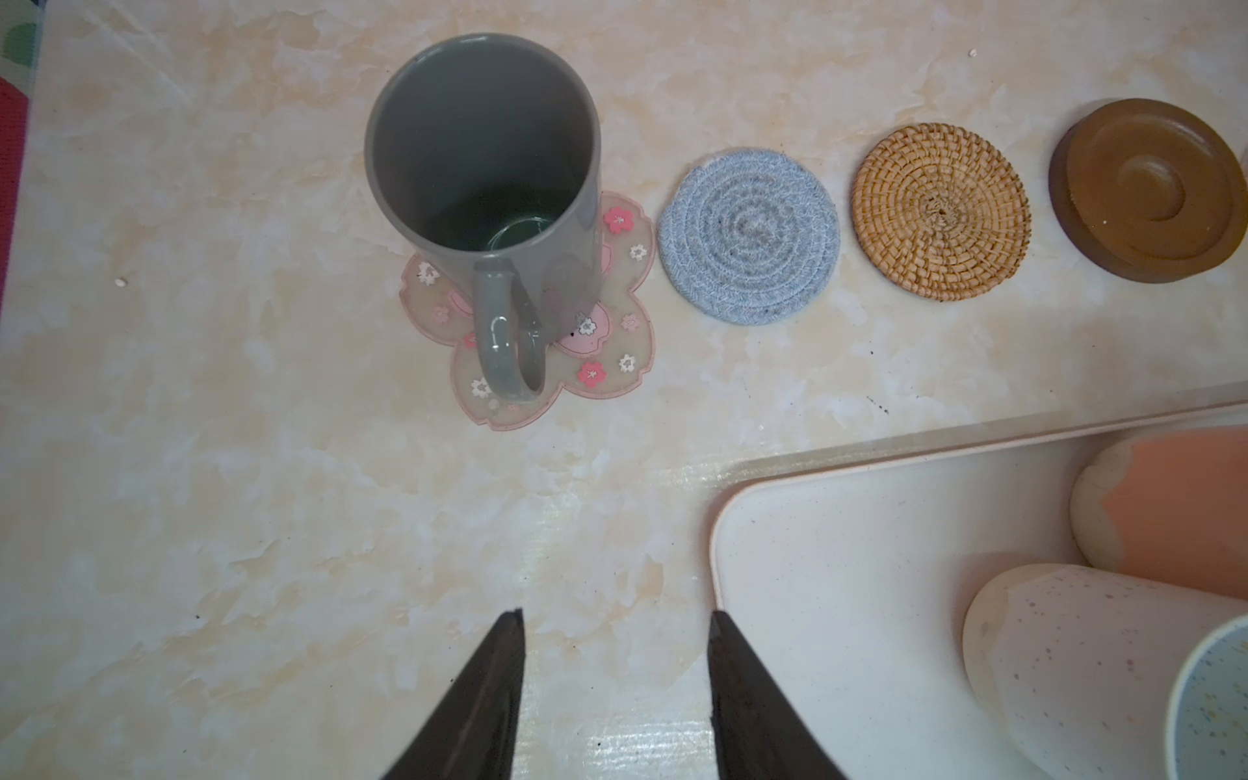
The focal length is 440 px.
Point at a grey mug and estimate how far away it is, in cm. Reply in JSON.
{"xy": [483, 153], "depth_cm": 20.1}
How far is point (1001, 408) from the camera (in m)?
0.252
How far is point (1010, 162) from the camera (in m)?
0.277
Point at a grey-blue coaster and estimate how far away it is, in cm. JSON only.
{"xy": [747, 225], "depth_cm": 26.3}
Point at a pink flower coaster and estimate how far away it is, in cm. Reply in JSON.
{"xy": [600, 361], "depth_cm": 25.5}
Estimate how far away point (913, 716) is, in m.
0.222
